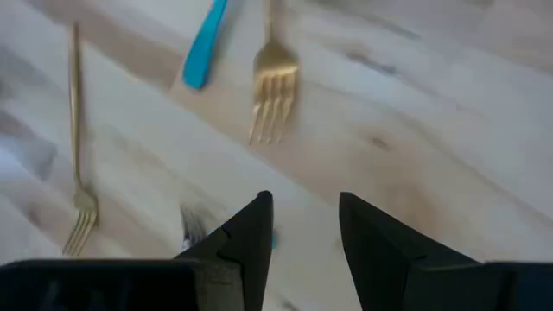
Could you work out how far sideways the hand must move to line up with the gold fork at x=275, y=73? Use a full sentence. The lateral offset of the gold fork at x=275, y=73 from the gripper fingertips is 1.5 cm to the left.
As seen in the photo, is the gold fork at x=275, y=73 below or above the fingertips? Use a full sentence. The gold fork at x=275, y=73 appears above the fingertips in the photo.
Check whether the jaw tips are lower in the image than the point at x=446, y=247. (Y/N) N.
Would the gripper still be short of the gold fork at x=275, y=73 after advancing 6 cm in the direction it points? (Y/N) Y
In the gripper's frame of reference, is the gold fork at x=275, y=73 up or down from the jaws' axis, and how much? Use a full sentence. Looking through the wrist camera, the vertical separation between the gripper's forward line and the gold fork at x=275, y=73 is 4.3 cm up.
